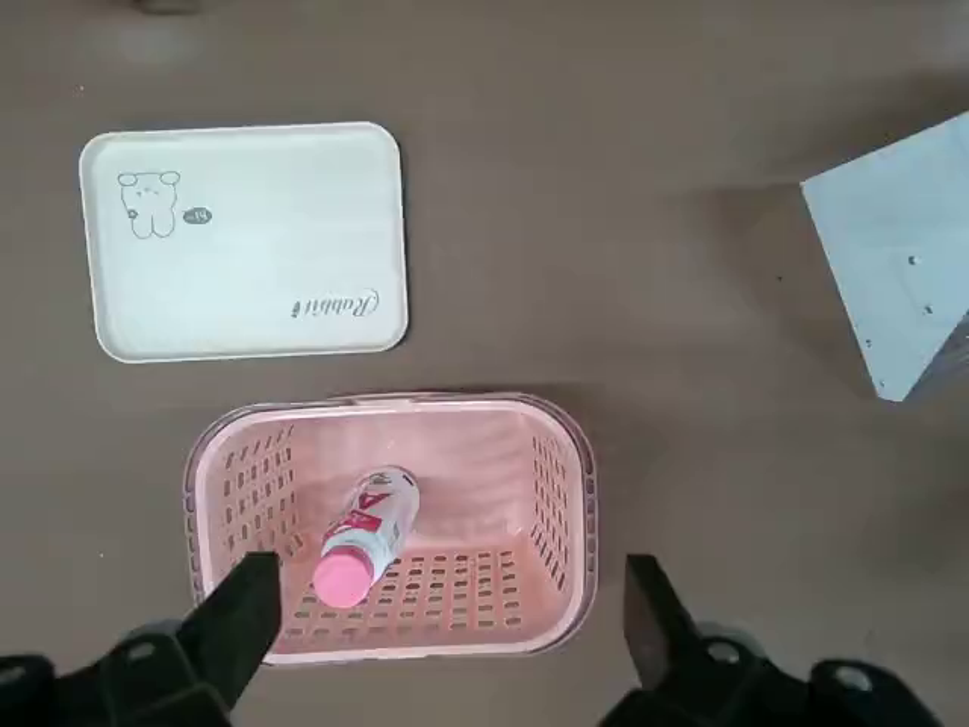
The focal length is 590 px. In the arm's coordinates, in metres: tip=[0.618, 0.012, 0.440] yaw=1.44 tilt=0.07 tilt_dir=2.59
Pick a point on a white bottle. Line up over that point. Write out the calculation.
White bottle: at (365, 538)
Where the gripper would land: (473, 396)
Error right in the picture ≈ -0.076 m
Error up in the picture ≈ -0.086 m
Picture right, in the arm's axes = (cos(yaw), sin(yaw)) = (cos(1.44), sin(1.44)) = (0.130, 0.991)
Picture up, in the arm's axes = (-sin(yaw), cos(yaw)) = (-0.991, 0.130)
Move = error right * picture right + error up * picture up = -0.076 * (0.130, 0.991) + (-0.086) * (-0.991, 0.130) = (0.075, -0.086) m
Goal = tip + move = (0.618, 0.012) + (0.075, -0.086) = (0.693, -0.074) m
Length of the move = sqrt(0.075^2 + (-0.086)^2) = 0.114 m
Lined up to begin with (within 0.02 m)? 0.114 >= 0.02, so no
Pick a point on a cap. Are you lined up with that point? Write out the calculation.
Cap: at (344, 571)
Where the gripper would land: (473, 396)
Error right in the picture ≈ -0.086 m
Error up in the picture ≈ -0.099 m
Picture right, in the arm's axes = (cos(yaw), sin(yaw)) = (cos(1.44), sin(1.44)) = (0.130, 0.991)
Picture up, in the arm's axes = (-sin(yaw), cos(yaw)) = (-0.991, 0.130)
Move = error right * picture right + error up * picture up = -0.086 * (0.130, 0.991) + (-0.099) * (-0.991, 0.130) = (0.087, -0.098) m
Goal = tip + move = (0.618, 0.012) + (0.087, -0.098) = (0.705, -0.086) m
Length of the move = sqrt(0.087^2 + (-0.098)^2) = 0.131 m
Lined up (within 0.02 m)? 0.131 >= 0.02, so no
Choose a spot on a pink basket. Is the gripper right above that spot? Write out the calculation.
Pink basket: at (492, 576)
Where the gripper would land: (473, 396)
Error right in the picture ≈ 0.017 m
Error up in the picture ≈ -0.161 m
Picture right, in the arm's axes = (cos(yaw), sin(yaw)) = (cos(1.44), sin(1.44)) = (0.130, 0.991)
Picture up, in the arm's axes = (-sin(yaw), cos(yaw)) = (-0.991, 0.130)
Move = error right * picture right + error up * picture up = 0.017 * (0.130, 0.991) + (-0.161) * (-0.991, 0.130) = (0.162, -0.004) m
Goal = tip + move = (0.618, 0.012) + (0.162, -0.004) = (0.780, 0.008) m
Length of the move = sqrt(0.162^2 + (-0.004)^2) = 0.162 m
Lined up (within 0.02 m)? 0.162 >= 0.02, so no
